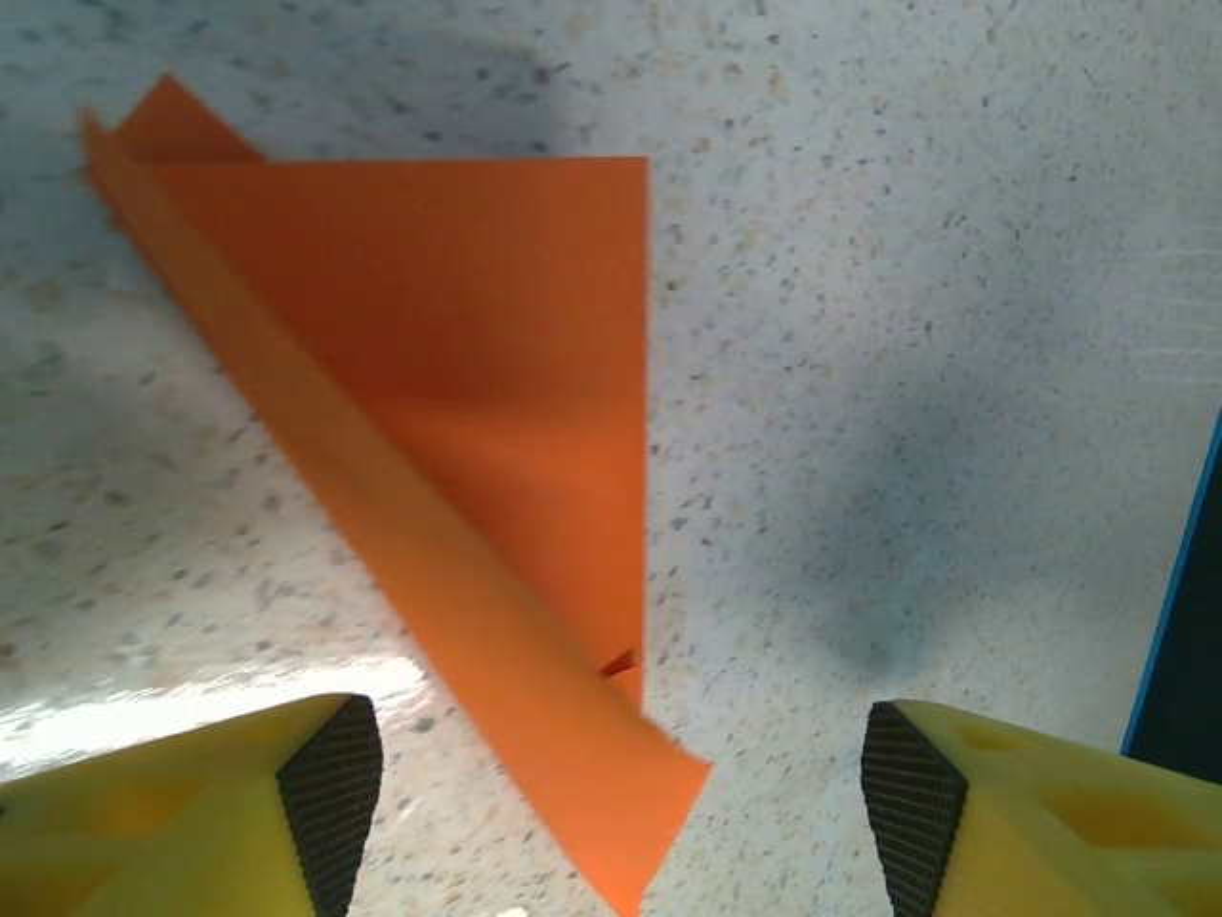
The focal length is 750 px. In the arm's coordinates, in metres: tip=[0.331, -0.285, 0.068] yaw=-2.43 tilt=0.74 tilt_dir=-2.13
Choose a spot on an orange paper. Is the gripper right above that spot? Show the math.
Orange paper: at (426, 325)
Where the gripper would land: (427, 591)
Error right in the picture ≈ 0.004 m
Error up in the picture ≈ 0.046 m
Picture right, in the arm's axes = (cos(yaw), sin(yaw)) = (cos(-2.43), sin(-2.43)) = (-0.757, -0.653)
Picture up, in the arm's axes = (-sin(yaw), cos(yaw)) = (0.653, -0.757)
Move = error right · picture right + error up · picture up = 0.004 · (-0.757, -0.653) + 0.046 · (0.653, -0.757) = (0.027, -0.037) m
Goal = tip + move = (0.331, -0.285) + (0.027, -0.037) = (0.358, -0.322) m
Distance to move = √(0.027² + (-0.037)²) = 0.046 m
Lined up (within 0.02 m)? 0.046 ≥ 0.02, so no
